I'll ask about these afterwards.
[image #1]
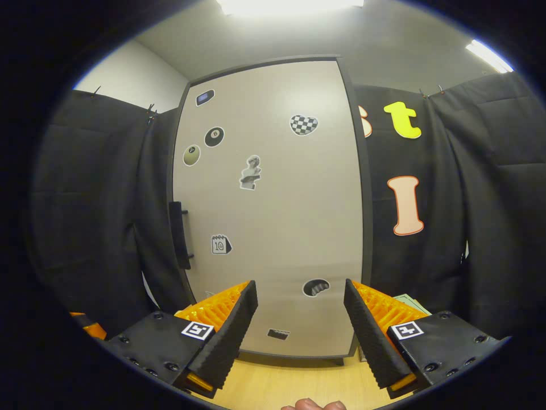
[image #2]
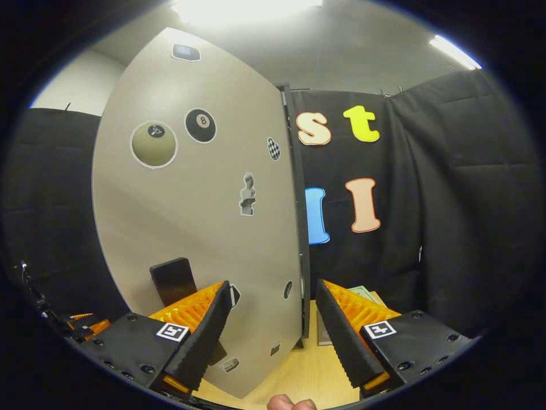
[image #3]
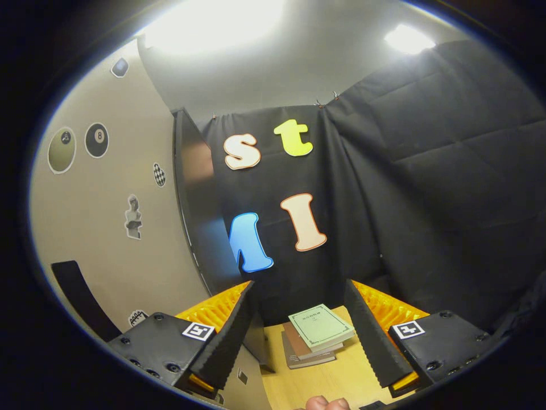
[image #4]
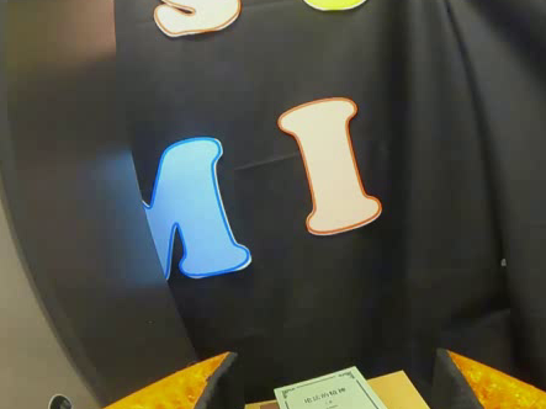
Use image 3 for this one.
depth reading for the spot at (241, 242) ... 84cm
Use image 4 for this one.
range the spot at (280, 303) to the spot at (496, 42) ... 31cm
